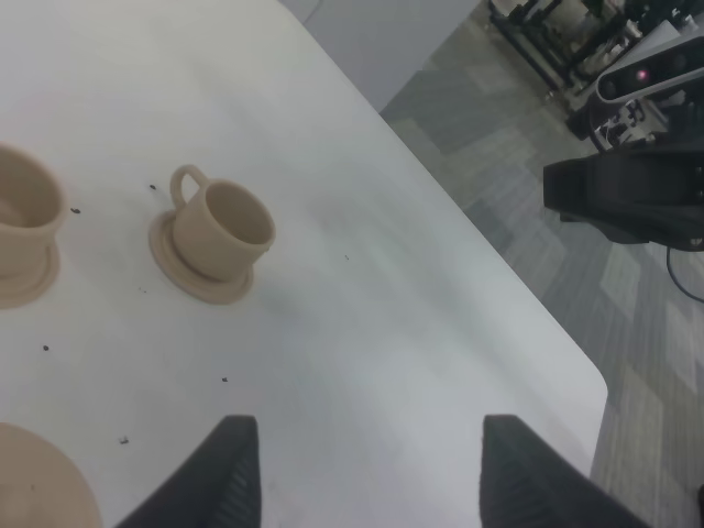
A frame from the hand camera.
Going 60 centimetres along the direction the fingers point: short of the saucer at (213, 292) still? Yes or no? no
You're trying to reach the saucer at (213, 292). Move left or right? left
